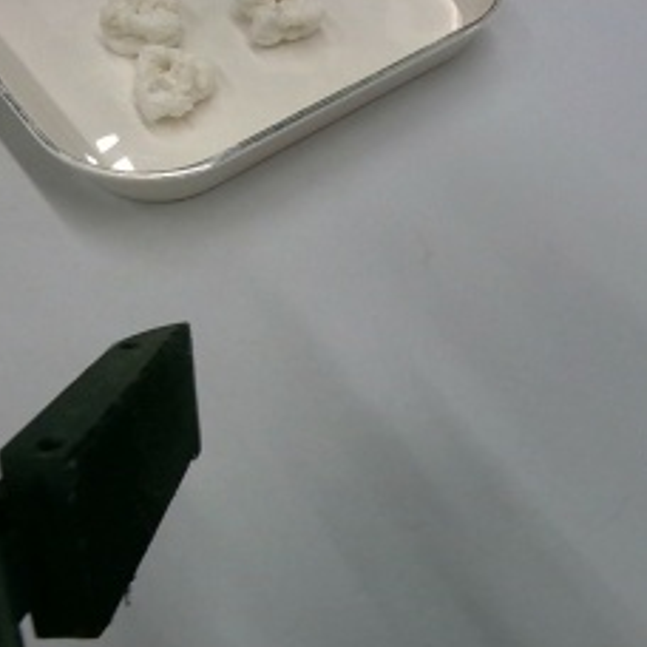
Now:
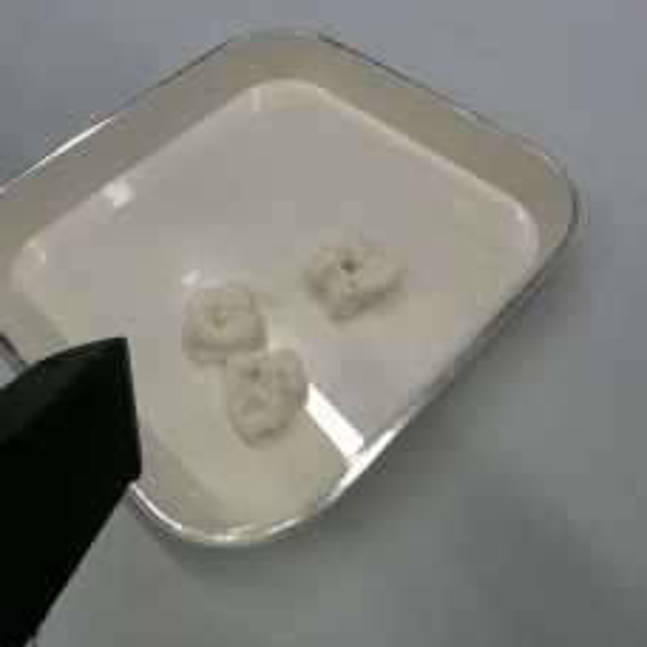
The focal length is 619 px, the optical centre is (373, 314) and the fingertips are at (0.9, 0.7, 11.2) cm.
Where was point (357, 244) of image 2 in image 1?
out of view
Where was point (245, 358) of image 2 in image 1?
[160, 49]
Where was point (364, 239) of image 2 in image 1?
out of view
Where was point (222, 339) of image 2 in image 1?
[139, 24]
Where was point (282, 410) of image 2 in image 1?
[187, 98]
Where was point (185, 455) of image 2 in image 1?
[83, 124]
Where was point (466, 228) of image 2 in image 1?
[395, 3]
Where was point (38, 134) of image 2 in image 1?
out of view
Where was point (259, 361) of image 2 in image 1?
[173, 55]
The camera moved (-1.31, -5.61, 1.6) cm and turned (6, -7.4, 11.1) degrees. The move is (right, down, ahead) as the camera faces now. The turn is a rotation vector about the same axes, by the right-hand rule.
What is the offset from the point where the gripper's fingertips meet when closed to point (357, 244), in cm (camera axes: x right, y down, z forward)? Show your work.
Match in image 1: out of view, so can't triangulate
Depth by eye ≈ 18.4 cm
Right of the camera = (x - centre x) × depth / focal length = (357 - 373) × 18.4 / 619 = -0.5 cm
Down from the camera = (y - centre y) × depth / focal length = (244 - 314) × 18.4 / 619 = -2.1 cm
From the fingertips = (right, down, depth) - fingertips = (-0.5, -2.1, 18.4) - (0.9, 0.7, 11.2) = (-1.4, -2.8, 7.2) cm
Between the fingers? no
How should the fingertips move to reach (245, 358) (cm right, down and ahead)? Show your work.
Match in image 1: (160, 49)
Lens distortion: small
With the camera's turn undone = (160, 49) rotated by (-6, 7.4, -11.1) degrees = (214, 165)
Shift in y = 165 - 358 = -193 px
Pixels from centre = 165 - 314 = -149 px
Depth = (focal length × move down - pixels from centre × move ahead) / shift = (619 × (-5.61) - (-149) × 1.6) / (-193) = (-3472.59 - (-238.4)) / (-193) = -3234.19 / (-193) = 16.8 cm
Right of the camera = (x - centre x) × depth / focal length = (245 - 373) × 16.8 / 619 = -3.5 cm
Down from the camera = (y - centre y) × depth / focal length = (358 - 314) × 16.8 / 619 = 1.2 cm
From the fingertips = (right, down, depth) - fingertips = (-3.5, 1.2, 16.8) - (0.9, 0.7, 11.2) = (-4.4, 0.5, 5.6) cm
Between the fingers? no
